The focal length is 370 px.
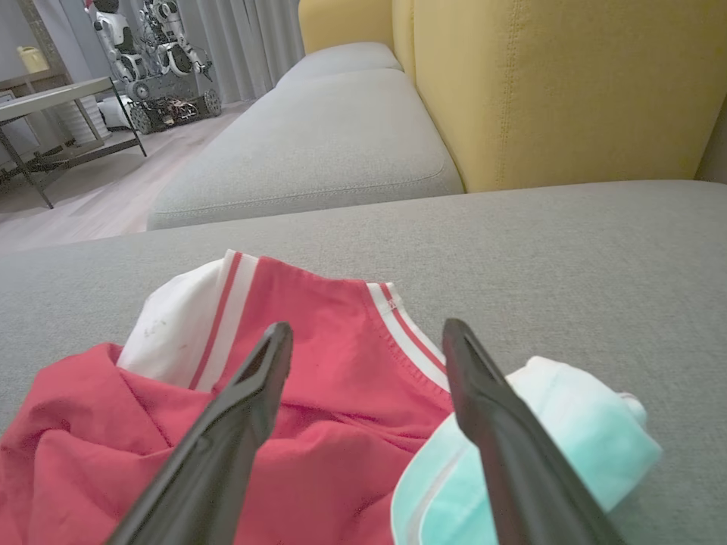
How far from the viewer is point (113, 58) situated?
307.0 cm

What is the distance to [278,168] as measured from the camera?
659 millimetres

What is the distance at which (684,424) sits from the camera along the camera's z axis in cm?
17.8

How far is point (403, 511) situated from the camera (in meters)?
0.14

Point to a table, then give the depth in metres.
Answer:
(28,98), 1.821 metres

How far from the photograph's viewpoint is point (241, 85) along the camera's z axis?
352.1 centimetres

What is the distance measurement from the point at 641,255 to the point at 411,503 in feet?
0.89

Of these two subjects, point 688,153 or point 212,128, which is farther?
point 212,128

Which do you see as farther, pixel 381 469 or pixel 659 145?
pixel 659 145

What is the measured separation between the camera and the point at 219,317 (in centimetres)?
20.0

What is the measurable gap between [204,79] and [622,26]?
11.257 ft

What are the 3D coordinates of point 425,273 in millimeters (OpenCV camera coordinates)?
(50, 1, 299)

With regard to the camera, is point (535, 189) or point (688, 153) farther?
point (688, 153)

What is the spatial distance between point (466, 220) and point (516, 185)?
0.22m

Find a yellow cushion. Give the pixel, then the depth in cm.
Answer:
[559, 83], 46.3 cm

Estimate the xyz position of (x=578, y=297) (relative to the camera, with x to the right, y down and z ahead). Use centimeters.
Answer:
(15.0, 1.7, 25.8)

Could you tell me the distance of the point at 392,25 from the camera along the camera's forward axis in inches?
96.51

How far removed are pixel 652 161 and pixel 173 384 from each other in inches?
24.47

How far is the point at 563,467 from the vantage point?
6.1cm
